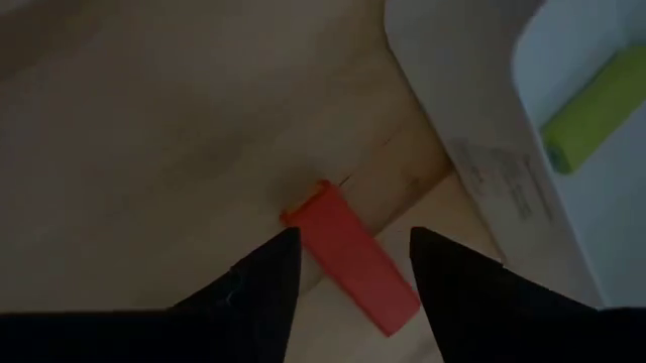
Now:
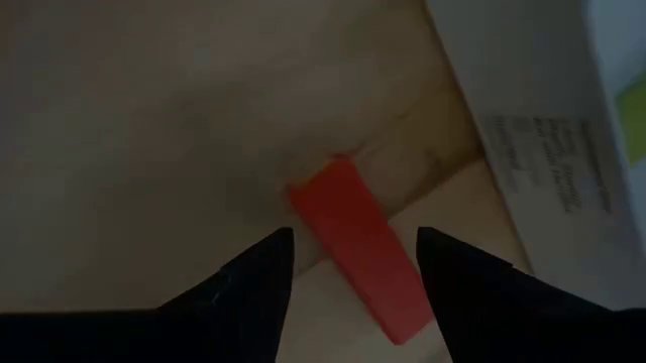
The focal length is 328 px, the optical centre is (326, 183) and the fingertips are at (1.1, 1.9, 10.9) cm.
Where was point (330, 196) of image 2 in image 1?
[323, 222]
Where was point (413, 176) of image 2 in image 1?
[393, 196]
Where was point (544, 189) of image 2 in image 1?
[504, 200]
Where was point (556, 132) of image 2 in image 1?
[506, 160]
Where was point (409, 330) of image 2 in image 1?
[398, 323]
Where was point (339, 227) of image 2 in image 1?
[334, 249]
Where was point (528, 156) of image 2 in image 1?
[488, 173]
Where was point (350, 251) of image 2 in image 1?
[345, 268]
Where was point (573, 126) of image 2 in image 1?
[518, 159]
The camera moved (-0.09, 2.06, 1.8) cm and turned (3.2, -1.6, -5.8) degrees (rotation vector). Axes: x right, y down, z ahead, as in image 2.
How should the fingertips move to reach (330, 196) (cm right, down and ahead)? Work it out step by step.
Match in image 1: (323, 222)
Lens distortion: small
Without the rotation = (323, 222) rotated by (-3.2, 1.6, 5.8) degrees = (327, 241)
Shift in y = 241 - 196 = 45 px
Pixels from centre = 241 - 183 = 58 px
Depth = (focal length * move down - pixels from centre * move ahead) / shift = (328 * 2.06 - 58 * 1.8) / 45 = (675.68 - 104.4) / 45 = 571.28 / 45 = 12.7 cm
Right of the camera = (x - centre x) * depth / focal length = (330 - 326) * 12.7 / 328 = 0.2 cm
Down from the camera = (y - centre y) * depth / focal length = (196 - 183) * 12.7 / 328 = 0.5 cm
Offset = (right, down, depth) - fingertips = (0.2, 0.5, 12.7) - (1.1, 1.9, 10.9) = (-0.9, -1.4, 1.8) cm
If I closed now, would that point be between the fingertips? no
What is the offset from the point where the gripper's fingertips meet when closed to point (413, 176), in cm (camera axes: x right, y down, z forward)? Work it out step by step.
Match in image 1: (393, 196)
Lens distortion: small
Without the rotation = (393, 196) rotated by (-3.2, 1.6, 5.8) degrees = (400, 222)
Shift in y = 222 - 176 = 46 px
Pixels from centre = 222 - 183 = 39 px
Depth = (focal length * move down - pixels from centre * move ahead) / shift = (328 * 2.06 - 39 * 1.8) / 46 = (675.68 - 70.2) / 46 = 605.48 / 46 = 13.2 cm
Right of the camera = (x - centre x) * depth / focal length = (413 - 326) * 13.2 / 328 = 3.5 cm
Down from the camera = (y - centre y) * depth / focal length = (176 - 183) * 13.2 / 328 = -0.3 cm
Offset = (right, down, depth) - fingertips = (3.5, -0.3, 13.2) - (1.1, 1.9, 10.9) = (2.4, -2.2, 2.3) cm
If I closed now, would that point be between the fingertips? no
